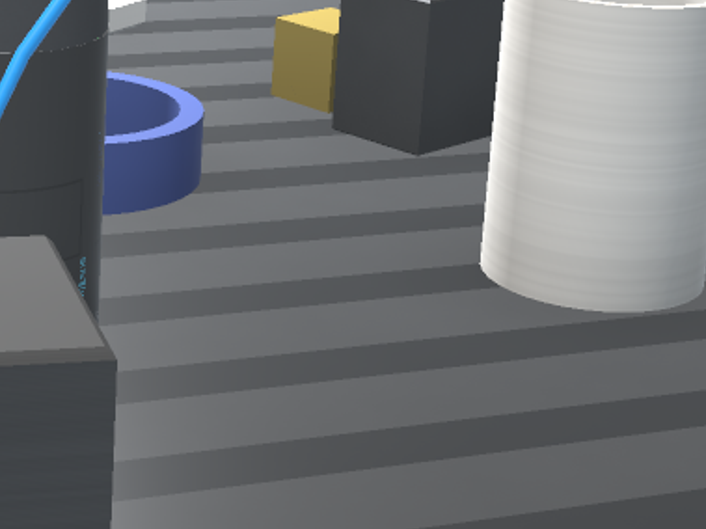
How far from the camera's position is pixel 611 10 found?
0.61m

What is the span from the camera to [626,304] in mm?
644

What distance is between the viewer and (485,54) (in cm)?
79.1

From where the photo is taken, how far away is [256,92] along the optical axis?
844mm

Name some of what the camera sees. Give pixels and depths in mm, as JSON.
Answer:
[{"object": "mug", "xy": [617, 129], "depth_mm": 625}, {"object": "box", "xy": [420, 56], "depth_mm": 767}]

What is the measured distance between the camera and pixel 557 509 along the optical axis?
0.52 metres

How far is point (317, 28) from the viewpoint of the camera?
0.82 metres

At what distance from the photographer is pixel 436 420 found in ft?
1.84

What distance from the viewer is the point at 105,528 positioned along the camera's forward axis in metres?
0.41
